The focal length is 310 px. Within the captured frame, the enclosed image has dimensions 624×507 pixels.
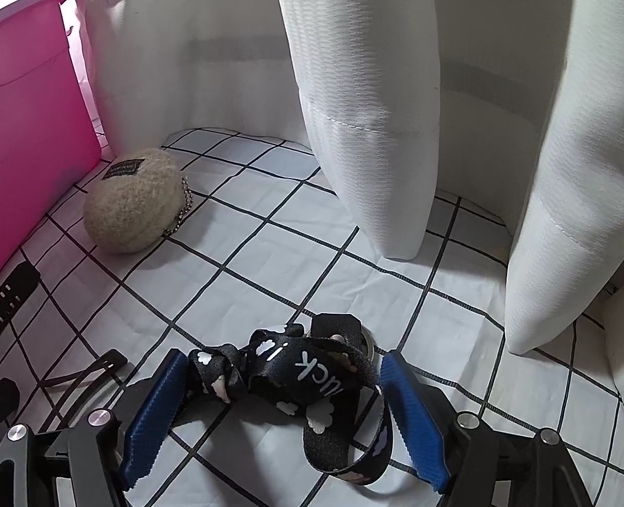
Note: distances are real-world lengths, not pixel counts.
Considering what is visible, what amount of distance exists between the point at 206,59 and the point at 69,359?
9.60 inches

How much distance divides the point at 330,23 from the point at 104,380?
0.17m

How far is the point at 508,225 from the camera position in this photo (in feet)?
0.56

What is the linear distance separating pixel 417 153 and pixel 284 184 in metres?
0.10

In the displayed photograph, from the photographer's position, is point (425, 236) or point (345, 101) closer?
point (345, 101)

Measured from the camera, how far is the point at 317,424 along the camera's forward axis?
0.10 meters

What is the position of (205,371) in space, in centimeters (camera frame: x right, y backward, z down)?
(-3.8, -10.2, 4.2)

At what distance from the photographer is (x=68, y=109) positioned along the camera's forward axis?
18.3 cm

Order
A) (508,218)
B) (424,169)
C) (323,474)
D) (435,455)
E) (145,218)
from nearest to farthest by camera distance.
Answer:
(435,455) < (323,474) < (424,169) < (145,218) < (508,218)

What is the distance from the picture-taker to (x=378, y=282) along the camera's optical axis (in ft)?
0.48

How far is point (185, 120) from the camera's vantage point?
25.9 centimetres

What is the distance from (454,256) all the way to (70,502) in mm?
228

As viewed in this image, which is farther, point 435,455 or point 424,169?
point 424,169

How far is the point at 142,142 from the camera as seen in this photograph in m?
0.23

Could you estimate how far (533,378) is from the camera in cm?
11.0

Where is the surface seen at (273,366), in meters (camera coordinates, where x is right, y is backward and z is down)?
(-0.012, -0.096, 0.037)

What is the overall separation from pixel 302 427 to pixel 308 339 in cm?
3.6

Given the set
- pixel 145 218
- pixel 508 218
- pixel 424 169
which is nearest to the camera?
pixel 424 169

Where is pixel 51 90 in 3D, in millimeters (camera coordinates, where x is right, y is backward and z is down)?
(-203, -158, -141)

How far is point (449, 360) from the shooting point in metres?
0.12

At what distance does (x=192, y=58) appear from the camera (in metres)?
0.22

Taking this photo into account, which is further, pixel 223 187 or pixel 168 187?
pixel 223 187

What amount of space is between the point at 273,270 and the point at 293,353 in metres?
0.06
